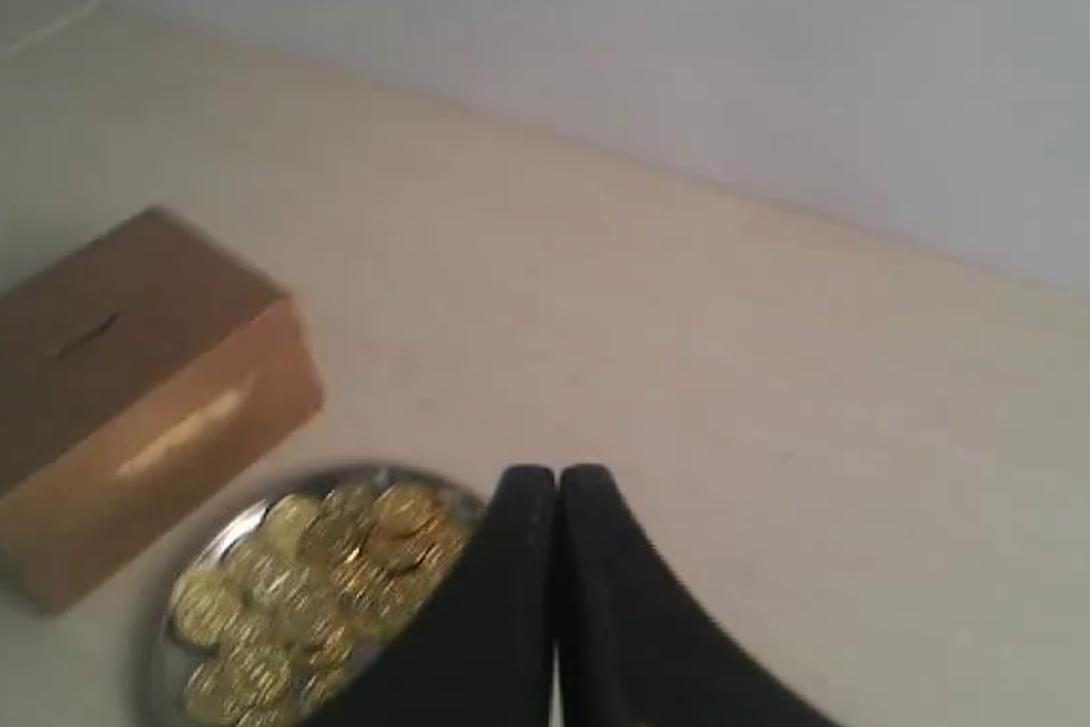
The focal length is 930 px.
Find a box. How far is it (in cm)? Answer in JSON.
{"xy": [126, 386], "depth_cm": 50.2}
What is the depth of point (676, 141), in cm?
72.2
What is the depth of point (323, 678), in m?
0.48
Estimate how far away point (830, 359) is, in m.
0.61
